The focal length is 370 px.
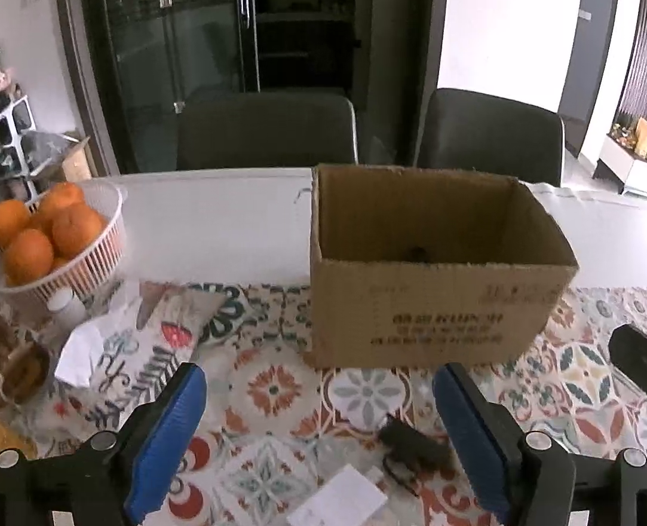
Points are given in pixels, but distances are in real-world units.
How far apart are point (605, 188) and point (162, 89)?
9.729 feet

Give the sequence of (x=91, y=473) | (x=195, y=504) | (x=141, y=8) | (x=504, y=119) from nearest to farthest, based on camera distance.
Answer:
(x=91, y=473)
(x=195, y=504)
(x=504, y=119)
(x=141, y=8)

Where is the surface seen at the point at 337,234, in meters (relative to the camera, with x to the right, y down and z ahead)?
(0.016, -0.033, 0.418)

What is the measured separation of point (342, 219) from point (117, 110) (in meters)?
1.574

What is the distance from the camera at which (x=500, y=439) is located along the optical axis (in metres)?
0.074

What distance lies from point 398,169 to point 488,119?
57.2 cm

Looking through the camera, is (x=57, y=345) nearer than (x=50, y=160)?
Yes

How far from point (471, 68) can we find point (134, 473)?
1563 mm

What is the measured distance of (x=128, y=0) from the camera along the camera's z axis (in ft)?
3.588

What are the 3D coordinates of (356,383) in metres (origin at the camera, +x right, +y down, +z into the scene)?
(0.033, 0.121, 0.354)

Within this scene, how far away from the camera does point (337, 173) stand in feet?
1.198

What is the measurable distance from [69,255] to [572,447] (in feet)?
2.048

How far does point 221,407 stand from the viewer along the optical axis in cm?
33.2

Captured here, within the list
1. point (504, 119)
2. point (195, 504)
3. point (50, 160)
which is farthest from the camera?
point (50, 160)

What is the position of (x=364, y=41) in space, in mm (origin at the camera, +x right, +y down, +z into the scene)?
(179, -968, 1393)

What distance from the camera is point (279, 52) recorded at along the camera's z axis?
1.605 m

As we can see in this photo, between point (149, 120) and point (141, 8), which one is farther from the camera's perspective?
point (149, 120)

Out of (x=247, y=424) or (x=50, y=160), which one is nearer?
(x=247, y=424)

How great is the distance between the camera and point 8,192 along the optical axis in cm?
130.7

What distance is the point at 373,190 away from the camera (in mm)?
379

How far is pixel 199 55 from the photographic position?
130.8 cm

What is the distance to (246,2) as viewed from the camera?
1.148 metres

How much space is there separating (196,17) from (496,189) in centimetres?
141.8
